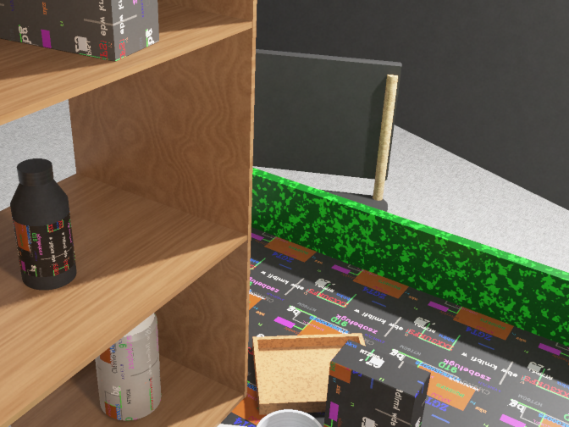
Operator: From where this photo was taken, how far away is the jar at (131, 374)? (Unit: m) Round it.
Robot: ~0.82 m
Operator: Of the two, the point at (111, 352) and the bottle at (42, 227), which one is farther back?
Robot: the point at (111, 352)
Operator: From the camera, how far is the point at (152, 50)? (Unit: m) Round it.
Robot: ~0.59 m
Operator: What's the camera's distance to the tray at (295, 370)? (Unit: m) Round it.
Robot: ~0.96 m
Operator: camera-to-point at (171, 373) minus camera-to-point at (185, 15)? (Unit: m) Round it.
Robot: ~0.25 m
Operator: I'd like the distance from the camera to the point at (213, 321). (Unit: m) Round it.
Robot: ~0.88 m
Operator: Could you estimate how far the point at (164, 180) is from the camera? (Unit: m) Round it.
Robot: ~0.82 m
